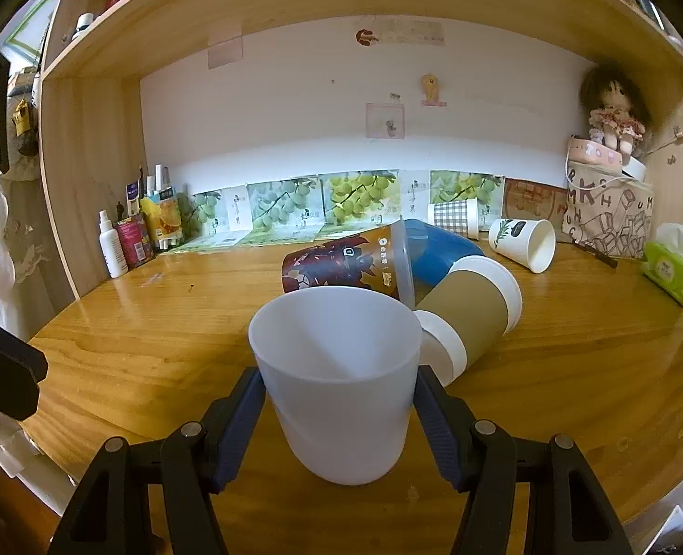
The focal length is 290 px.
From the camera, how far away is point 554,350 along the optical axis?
19.1 centimetres

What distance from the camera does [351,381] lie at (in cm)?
7.9

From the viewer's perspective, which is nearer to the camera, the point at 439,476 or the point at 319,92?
the point at 439,476

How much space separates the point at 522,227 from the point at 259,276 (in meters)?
0.354

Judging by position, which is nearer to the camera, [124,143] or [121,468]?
[121,468]

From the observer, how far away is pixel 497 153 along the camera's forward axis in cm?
46.2

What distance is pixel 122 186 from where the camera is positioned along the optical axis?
1.526 feet

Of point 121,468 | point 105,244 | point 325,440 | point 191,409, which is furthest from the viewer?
point 105,244

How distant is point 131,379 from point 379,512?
0.227 m

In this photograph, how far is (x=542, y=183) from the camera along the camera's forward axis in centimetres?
46.7

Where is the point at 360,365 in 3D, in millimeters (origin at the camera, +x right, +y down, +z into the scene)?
(9, 42, 130)

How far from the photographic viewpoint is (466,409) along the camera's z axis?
0.078 metres

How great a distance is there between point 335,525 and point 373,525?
0.061 ft

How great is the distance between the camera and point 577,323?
0.217m

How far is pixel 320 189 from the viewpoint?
21.20 inches

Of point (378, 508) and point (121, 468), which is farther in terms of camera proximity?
point (378, 508)

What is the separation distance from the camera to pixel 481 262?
0.623ft

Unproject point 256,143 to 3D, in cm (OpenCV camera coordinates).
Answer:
(-16.8, -27.1, 51.2)

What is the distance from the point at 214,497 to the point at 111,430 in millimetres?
111

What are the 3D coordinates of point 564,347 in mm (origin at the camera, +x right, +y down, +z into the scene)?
(197, 58, 191)

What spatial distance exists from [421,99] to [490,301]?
445 mm

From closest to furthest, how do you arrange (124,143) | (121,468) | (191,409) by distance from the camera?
(121,468) → (191,409) → (124,143)

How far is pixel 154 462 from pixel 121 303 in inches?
15.31
